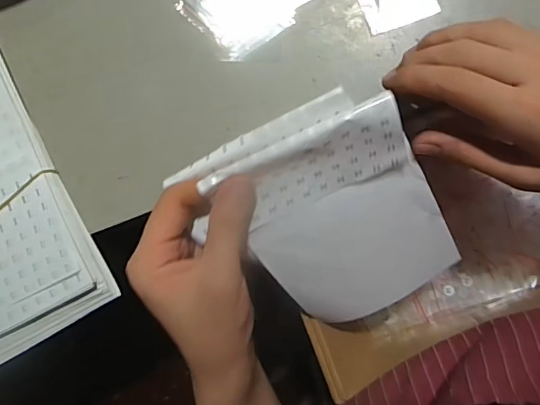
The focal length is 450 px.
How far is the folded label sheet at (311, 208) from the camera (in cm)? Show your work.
Opposite edges: (200, 192), (394, 96)
Physical size ~ 15.0 cm
Apparent size = sqrt((394 - 200)**2 + (192 - 96)**2) = 216 px
Depth = focal length * physical size / apparent size = 450 * 15.0 / 216 = 31.2 cm
